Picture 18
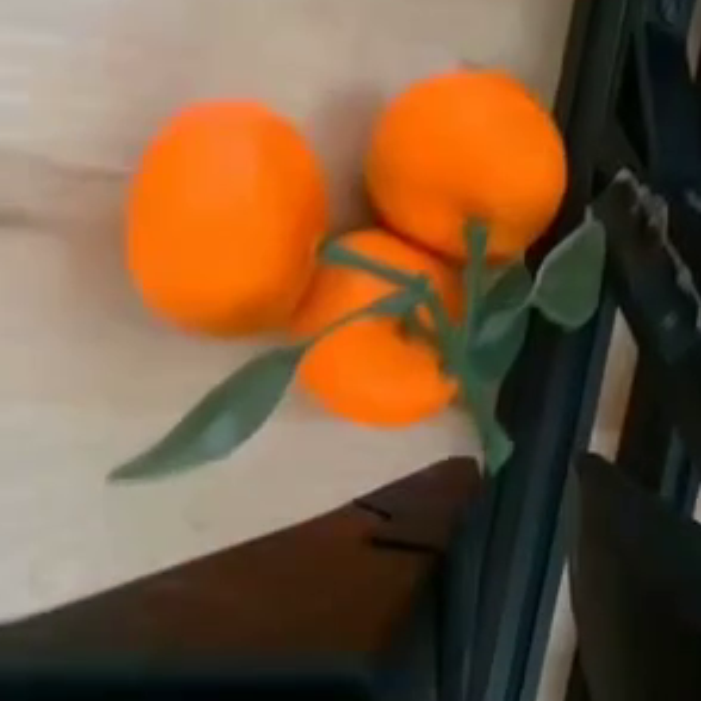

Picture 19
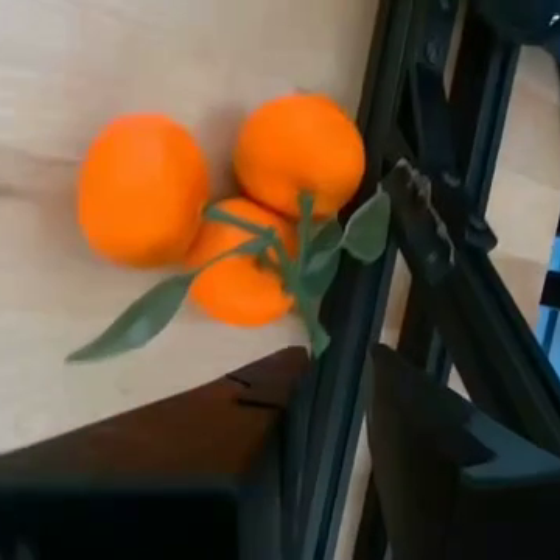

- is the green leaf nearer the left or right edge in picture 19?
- right
